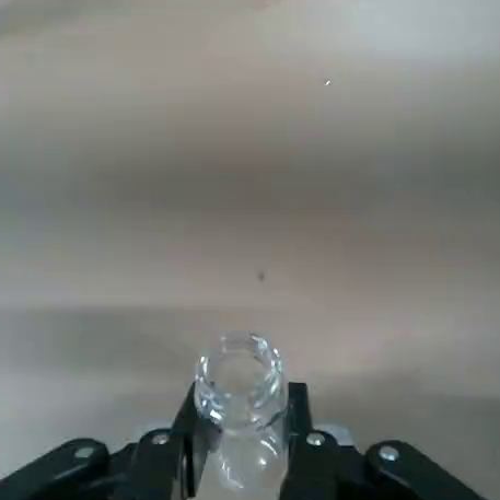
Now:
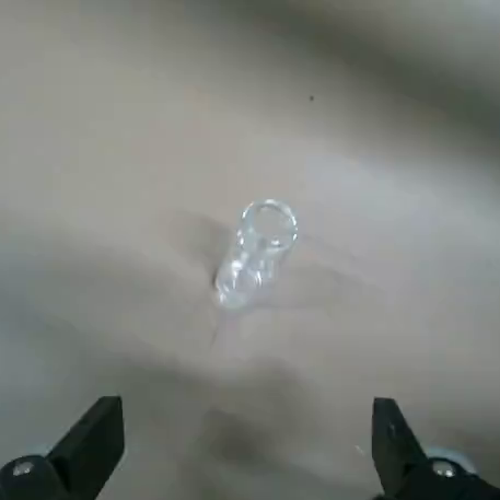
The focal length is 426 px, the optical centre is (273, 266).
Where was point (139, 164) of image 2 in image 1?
hidden
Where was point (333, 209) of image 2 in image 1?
hidden
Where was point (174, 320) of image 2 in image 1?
out of view
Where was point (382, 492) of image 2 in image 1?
on the gripper
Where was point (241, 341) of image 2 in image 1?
out of view
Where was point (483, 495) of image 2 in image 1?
on the gripper
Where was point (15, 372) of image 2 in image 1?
out of view
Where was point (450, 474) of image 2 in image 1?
on the gripper
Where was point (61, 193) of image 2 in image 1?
out of view
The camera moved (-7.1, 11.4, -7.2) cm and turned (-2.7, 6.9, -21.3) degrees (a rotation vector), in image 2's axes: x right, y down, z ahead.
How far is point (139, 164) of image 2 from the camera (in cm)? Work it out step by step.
Match in image 1: hidden, so can't triangulate
Depth ≈ 25.6 cm
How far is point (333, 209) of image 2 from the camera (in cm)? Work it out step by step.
Match in image 1: hidden, so can't triangulate
Depth ≈ 27.7 cm
